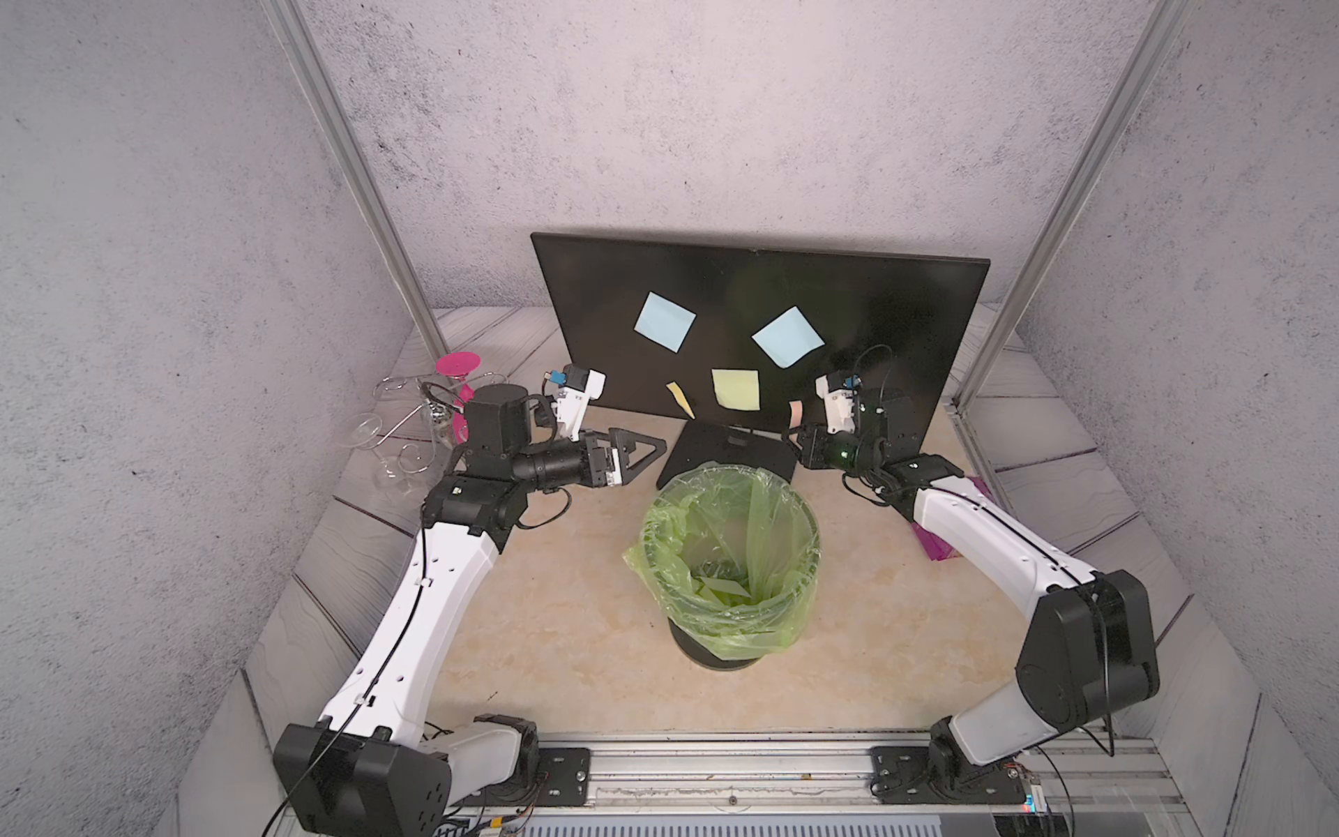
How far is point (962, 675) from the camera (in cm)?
84.0
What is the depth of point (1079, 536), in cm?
91.2
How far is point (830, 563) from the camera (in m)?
0.973
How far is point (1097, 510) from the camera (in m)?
0.873
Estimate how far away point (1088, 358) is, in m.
0.884
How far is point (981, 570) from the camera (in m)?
0.542
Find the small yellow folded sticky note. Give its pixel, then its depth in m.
(676, 391), 0.921 m
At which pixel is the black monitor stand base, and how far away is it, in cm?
(702, 443), 114.1 cm
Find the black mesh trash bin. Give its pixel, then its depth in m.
(730, 664), 0.848 m
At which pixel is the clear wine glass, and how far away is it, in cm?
(412, 457), 77.9 cm
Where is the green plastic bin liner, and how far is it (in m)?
(731, 553), 0.875 m
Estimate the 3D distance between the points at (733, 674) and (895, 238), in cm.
81.6
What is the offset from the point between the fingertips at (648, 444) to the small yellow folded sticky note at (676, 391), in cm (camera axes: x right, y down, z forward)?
3.1, -9.1, 23.3
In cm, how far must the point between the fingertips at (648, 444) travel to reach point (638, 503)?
9.6
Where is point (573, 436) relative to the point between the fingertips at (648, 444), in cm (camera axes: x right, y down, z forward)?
-8.3, -1.0, -7.2
